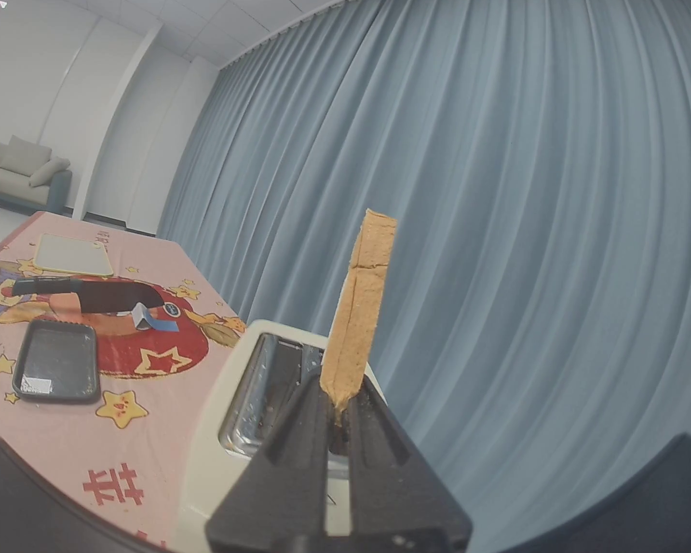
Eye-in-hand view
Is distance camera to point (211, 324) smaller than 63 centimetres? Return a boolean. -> true
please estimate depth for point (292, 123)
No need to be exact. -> 138 centimetres
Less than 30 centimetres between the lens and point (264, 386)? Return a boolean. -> true
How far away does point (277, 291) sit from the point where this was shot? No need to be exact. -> 125 centimetres
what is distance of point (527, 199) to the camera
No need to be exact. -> 64 centimetres
